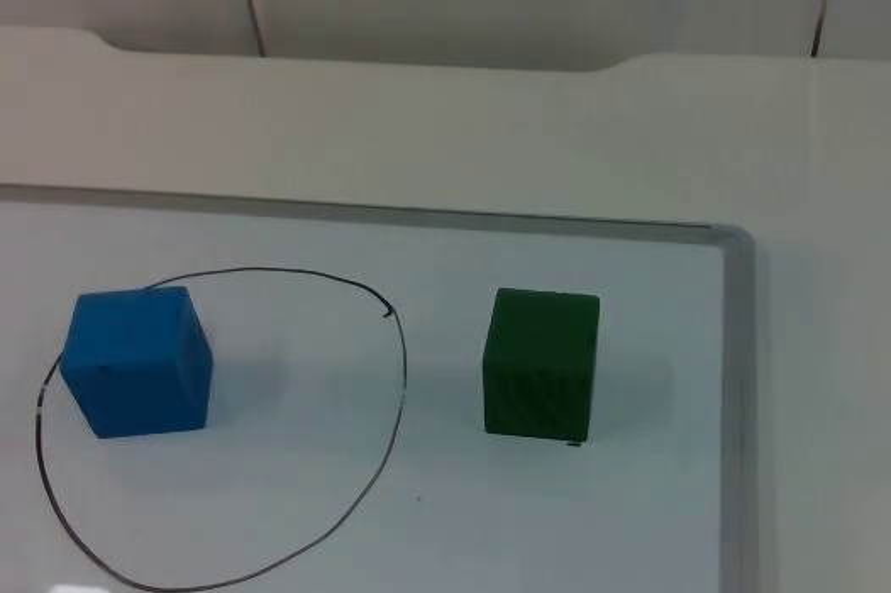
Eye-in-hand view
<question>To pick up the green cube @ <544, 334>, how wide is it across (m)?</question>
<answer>0.05 meters</answer>
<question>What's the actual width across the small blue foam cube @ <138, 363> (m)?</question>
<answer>0.07 meters</answer>
